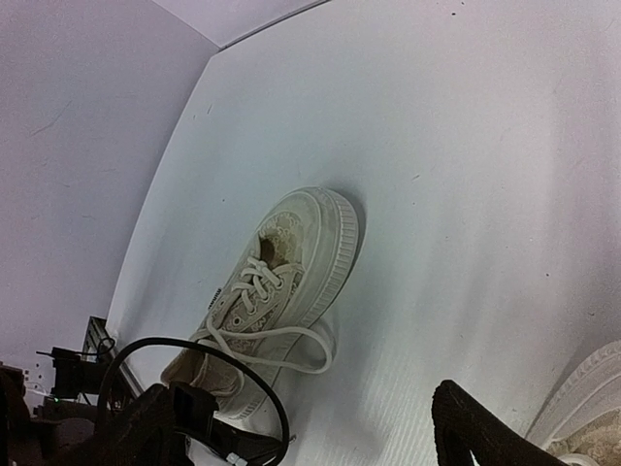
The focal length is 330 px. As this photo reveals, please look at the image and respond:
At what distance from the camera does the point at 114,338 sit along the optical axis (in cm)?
60.5

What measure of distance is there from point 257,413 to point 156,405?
0.825 ft

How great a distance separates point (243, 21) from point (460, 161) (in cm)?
65.9

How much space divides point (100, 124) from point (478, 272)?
2.469 feet

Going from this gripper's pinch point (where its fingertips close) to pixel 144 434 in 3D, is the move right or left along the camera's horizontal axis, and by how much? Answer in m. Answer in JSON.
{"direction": "left", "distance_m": 0.046}

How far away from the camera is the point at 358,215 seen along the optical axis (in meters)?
0.298

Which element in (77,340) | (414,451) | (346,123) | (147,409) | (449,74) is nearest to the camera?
(147,409)

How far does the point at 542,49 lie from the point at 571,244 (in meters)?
0.179

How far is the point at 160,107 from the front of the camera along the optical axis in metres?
0.720

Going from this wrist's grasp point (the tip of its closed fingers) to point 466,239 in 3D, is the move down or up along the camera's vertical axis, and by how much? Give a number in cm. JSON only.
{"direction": "up", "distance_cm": 4.7}

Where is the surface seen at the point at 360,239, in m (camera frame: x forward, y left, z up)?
(0.289, -0.050, -0.005)

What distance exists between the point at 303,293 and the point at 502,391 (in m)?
0.166

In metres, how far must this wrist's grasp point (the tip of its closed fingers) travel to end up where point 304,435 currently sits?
0.208

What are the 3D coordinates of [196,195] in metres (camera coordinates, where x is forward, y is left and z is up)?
(0.526, 0.175, 0.063)

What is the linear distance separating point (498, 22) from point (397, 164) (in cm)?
19.1

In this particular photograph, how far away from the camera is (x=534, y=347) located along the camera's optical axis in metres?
0.170

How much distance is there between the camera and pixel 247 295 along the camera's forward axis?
0.275m

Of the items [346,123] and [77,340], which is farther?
[77,340]

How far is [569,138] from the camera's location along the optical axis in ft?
0.614

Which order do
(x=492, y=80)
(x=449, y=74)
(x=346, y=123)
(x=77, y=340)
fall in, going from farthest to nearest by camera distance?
(x=77, y=340) → (x=346, y=123) → (x=449, y=74) → (x=492, y=80)

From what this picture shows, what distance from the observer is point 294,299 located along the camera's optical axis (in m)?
0.262

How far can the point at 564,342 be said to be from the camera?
15.8 centimetres

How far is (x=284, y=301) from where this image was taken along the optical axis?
10.29 inches

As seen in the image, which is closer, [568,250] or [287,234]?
[568,250]

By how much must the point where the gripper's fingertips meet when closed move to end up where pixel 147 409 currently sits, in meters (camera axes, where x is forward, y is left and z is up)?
(-0.017, 0.045, 0.003)

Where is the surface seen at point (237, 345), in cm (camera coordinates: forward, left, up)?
(26.1, 5.4, -9.1)

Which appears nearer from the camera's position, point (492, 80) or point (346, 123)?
point (492, 80)
